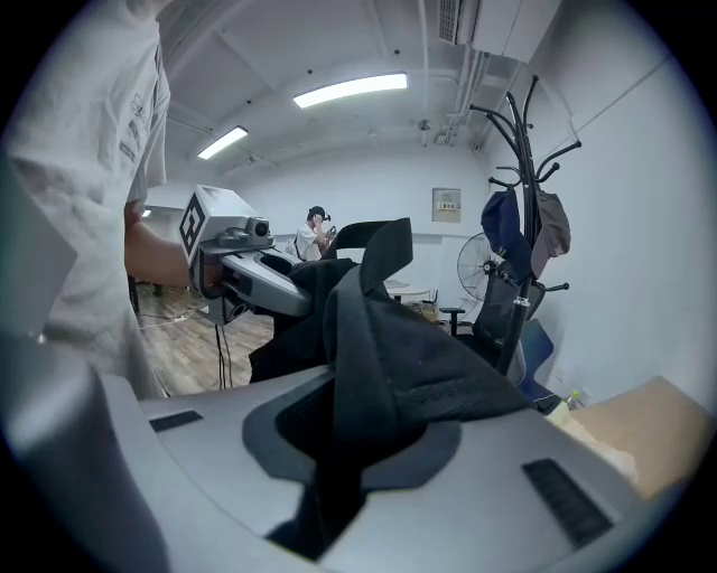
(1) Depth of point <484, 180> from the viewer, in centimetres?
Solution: I'd estimate 215.0 centimetres.
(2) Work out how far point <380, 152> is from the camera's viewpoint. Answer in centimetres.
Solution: About 249.4 centimetres.
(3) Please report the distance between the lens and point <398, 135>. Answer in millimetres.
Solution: Its depth is about 2218 millimetres.
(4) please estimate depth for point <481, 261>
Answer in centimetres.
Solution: Close to 174.4 centimetres.
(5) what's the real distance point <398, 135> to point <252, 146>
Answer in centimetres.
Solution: Best guess: 267.3 centimetres.
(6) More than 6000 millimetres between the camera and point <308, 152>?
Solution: no
